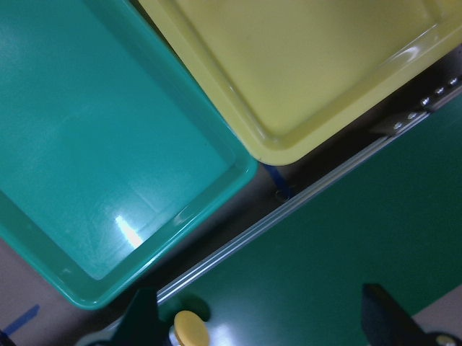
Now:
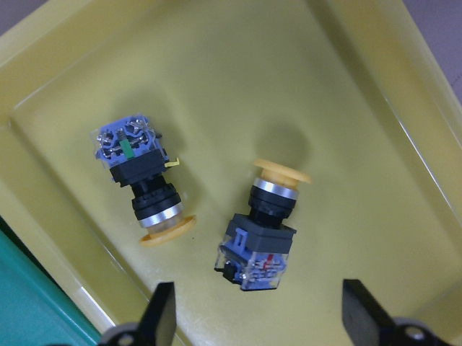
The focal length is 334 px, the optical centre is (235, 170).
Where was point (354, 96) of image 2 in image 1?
out of view
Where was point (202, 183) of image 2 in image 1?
out of view
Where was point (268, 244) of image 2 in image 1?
out of view
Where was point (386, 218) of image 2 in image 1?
out of view
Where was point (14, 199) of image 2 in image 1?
out of view
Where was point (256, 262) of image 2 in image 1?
out of view
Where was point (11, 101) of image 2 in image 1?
out of view
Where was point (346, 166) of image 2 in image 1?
out of view
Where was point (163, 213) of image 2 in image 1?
out of view
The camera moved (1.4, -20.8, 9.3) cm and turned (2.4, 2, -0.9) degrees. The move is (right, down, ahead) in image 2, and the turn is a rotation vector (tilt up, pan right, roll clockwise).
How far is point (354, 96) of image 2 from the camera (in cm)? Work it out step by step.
Same point in image 1: out of view, so can't triangulate
Depth by eye ≈ 22.6 cm
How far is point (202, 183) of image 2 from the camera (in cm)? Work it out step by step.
Same point in image 1: out of view, so can't triangulate
Depth by eye ≈ 22.8 cm
